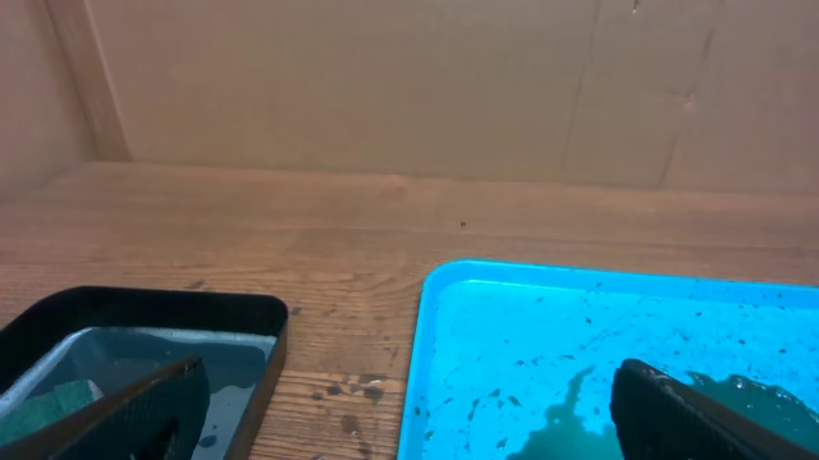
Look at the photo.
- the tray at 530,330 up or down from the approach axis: down
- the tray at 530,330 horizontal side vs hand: right
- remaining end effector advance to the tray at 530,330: 19.6 cm
